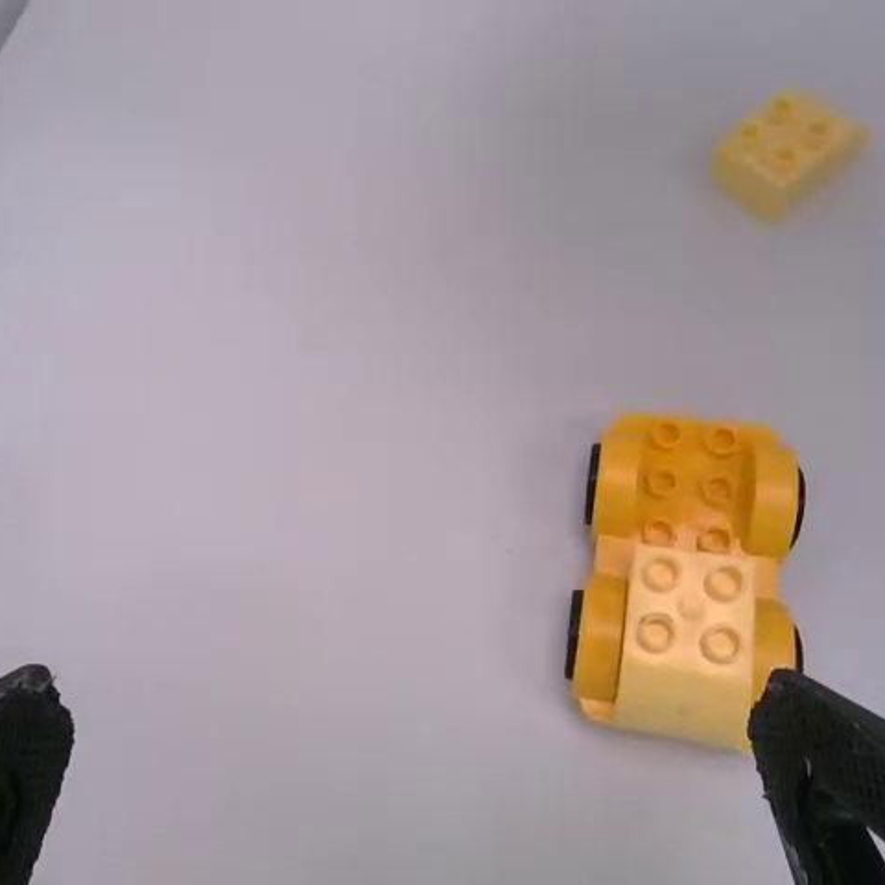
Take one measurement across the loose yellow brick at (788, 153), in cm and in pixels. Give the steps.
Physical size: about 3.6 cm
Edge pixels: (754, 113), (817, 187)
Apparent size = sqrt((817 - 754)^2 + (187 - 113)^2) = 97 px
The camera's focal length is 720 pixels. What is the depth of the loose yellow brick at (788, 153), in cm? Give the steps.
Depth = focal length * physical size / apparent size = 720 * 3.6 / 97 = 26.7 cm
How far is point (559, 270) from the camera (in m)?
0.280
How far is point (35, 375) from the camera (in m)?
0.316
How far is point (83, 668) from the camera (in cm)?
25.9
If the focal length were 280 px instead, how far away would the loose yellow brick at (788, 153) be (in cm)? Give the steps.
Depth = focal length * physical size / apparent size = 280 * 3.6 / 97 = 10.4 cm
